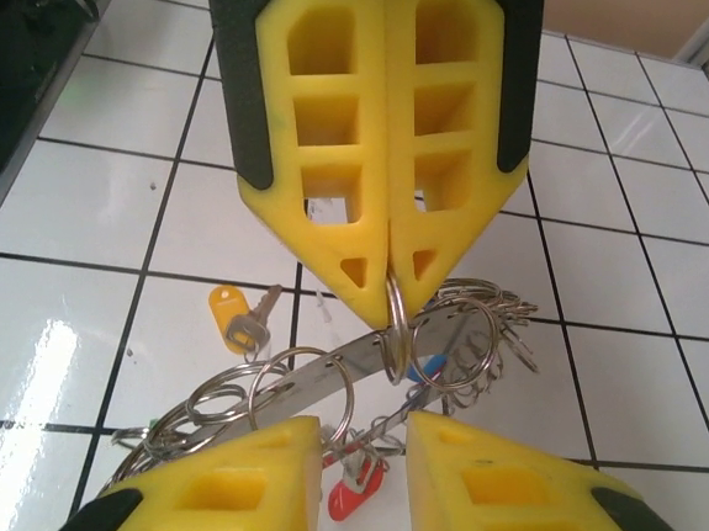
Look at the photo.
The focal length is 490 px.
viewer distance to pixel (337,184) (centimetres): 9.0
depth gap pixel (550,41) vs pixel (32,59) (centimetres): 22.2
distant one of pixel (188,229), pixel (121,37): pixel (121,37)
